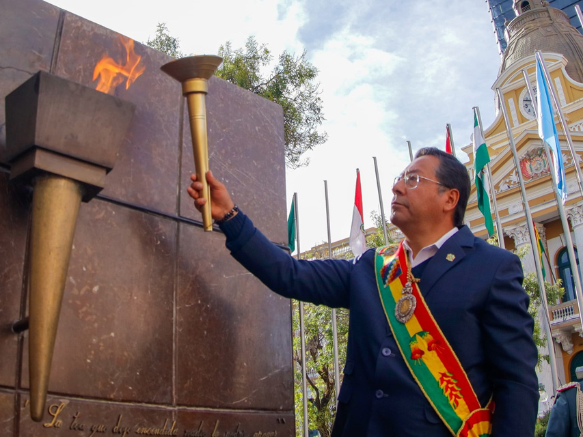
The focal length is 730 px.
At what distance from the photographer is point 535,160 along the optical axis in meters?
23.8

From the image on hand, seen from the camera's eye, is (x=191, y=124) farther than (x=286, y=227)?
No

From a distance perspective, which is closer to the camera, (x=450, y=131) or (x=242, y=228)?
(x=242, y=228)

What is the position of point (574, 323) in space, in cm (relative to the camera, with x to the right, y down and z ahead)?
(844, 313, 2160)

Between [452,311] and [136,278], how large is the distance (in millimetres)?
1107

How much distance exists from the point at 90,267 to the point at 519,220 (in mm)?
22560

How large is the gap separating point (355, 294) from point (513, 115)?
25857 mm

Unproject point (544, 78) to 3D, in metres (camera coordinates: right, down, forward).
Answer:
(4.03, -2.24, 11.56)

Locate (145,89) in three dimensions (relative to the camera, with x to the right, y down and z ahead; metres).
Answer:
(-0.58, -0.51, 2.92)

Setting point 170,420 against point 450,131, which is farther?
point 450,131

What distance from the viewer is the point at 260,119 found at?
346 cm

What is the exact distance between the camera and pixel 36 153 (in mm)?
2176

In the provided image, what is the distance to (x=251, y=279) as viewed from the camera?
9.91 feet

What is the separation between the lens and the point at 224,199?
2583mm

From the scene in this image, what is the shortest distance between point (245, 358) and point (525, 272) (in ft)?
63.7

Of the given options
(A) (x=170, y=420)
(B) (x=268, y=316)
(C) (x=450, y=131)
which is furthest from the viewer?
(C) (x=450, y=131)

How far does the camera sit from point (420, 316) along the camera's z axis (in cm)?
245

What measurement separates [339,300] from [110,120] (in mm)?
1092

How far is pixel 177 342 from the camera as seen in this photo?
2.65 metres

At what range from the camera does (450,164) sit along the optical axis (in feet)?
9.33

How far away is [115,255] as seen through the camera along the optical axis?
2.56m

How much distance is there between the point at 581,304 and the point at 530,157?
1246cm

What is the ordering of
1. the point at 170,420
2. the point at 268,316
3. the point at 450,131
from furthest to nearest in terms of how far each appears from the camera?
the point at 450,131
the point at 268,316
the point at 170,420
